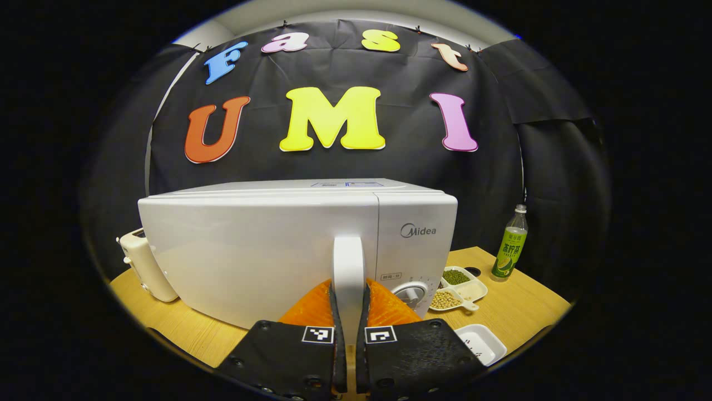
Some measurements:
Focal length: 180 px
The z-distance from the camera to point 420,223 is 5.2 inches.
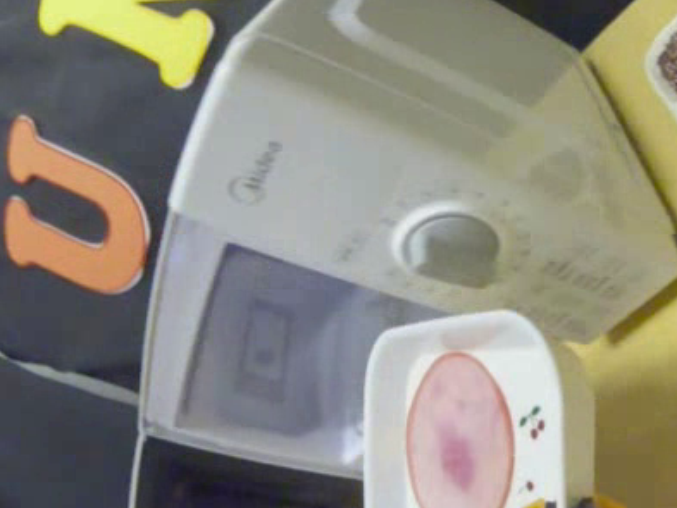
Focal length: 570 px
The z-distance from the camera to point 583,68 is 15.1 inches.
